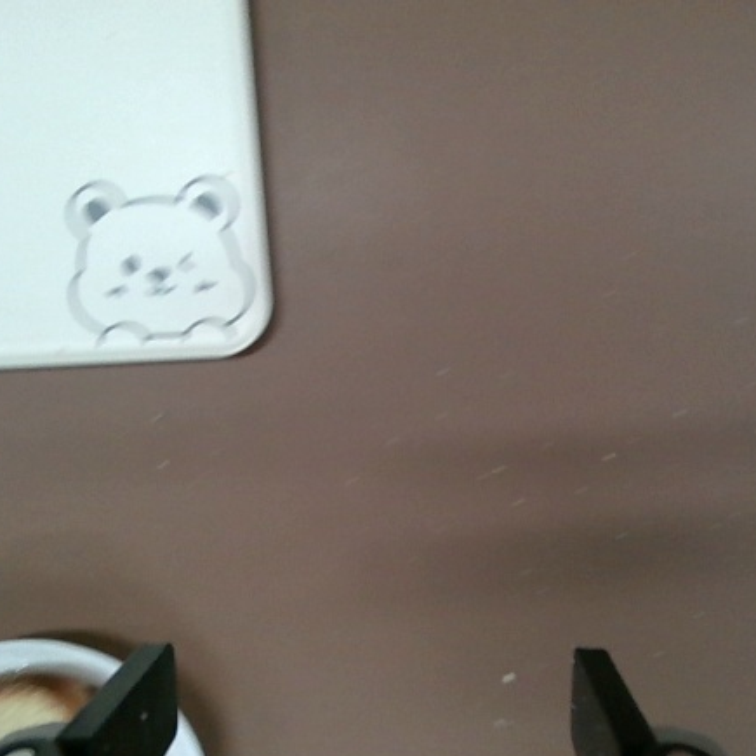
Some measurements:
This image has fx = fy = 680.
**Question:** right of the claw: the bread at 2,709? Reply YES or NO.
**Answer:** NO

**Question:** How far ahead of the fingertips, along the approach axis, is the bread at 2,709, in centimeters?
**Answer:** I'd say 24.4cm.

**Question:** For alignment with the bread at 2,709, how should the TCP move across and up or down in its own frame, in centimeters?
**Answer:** Go 25.4cm to the left and 15.3cm down.

